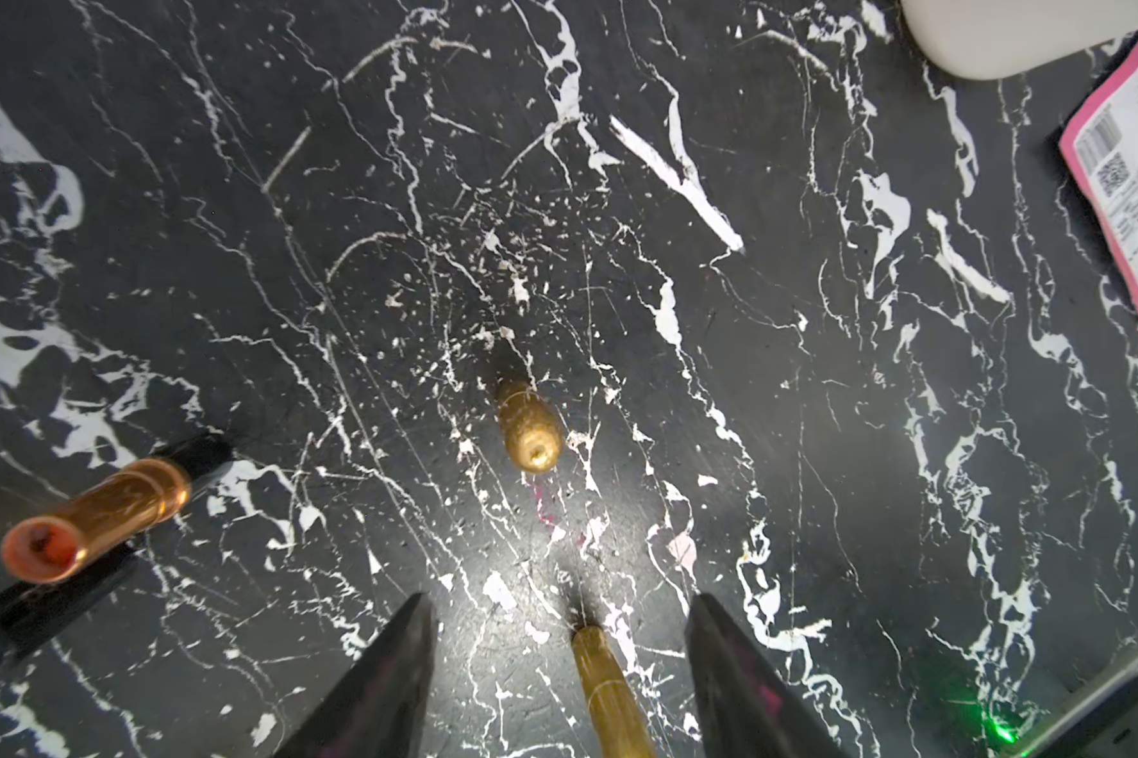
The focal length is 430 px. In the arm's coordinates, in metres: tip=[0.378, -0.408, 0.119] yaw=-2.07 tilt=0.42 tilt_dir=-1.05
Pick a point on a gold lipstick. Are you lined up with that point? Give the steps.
Gold lipstick: pixel (610, 693)
Going straight down, the gripper lands at: (515, 470)
Error right in the image ≈ 0.033 m
Error up in the image ≈ -0.079 m
Image right, in the arm's axes = (cos(yaw), sin(yaw)) = (cos(-2.07), sin(-2.07)) = (-0.479, -0.878)
Image up, in the arm's axes = (-sin(yaw), cos(yaw)) = (0.878, -0.479)
Move = error right * image right + error up * image up = 0.033 * (-0.479, -0.878) + (-0.079) * (0.878, -0.479) = (-0.085, 0.009) m
New position = tip + move = (0.378, -0.408) + (-0.085, 0.009) = (0.293, -0.399) m
Length of the move = sqrt((-0.085)^2 + 0.009^2) = 0.085 m
Lined up (within 0.02 m)? 0.085 >= 0.02, so no
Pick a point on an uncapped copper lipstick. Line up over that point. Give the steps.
Uncapped copper lipstick: pixel (91, 519)
Going straight down, the gripper lands at: (515, 470)
Error right in the image ≈ -0.116 m
Error up in the image ≈ 0.014 m (measured in the arm's xy plane; from this camera angle, the point appears below the landing spot)
Image right, in the arm's axes = (cos(yaw), sin(yaw)) = (cos(-2.07), sin(-2.07)) = (-0.479, -0.878)
Image up, in the arm's axes = (-sin(yaw), cos(yaw)) = (0.878, -0.479)
Move = error right * image right + error up * image up = -0.116 * (-0.479, -0.878) + 0.014 * (0.878, -0.479) = (0.068, 0.095) m
New position = tip + move = (0.378, -0.408) + (0.068, 0.095) = (0.446, -0.313) m
Length of the move = sqrt(0.068^2 + 0.095^2) = 0.117 m
Already lined up (within 0.02 m)? 0.117 >= 0.02, so no
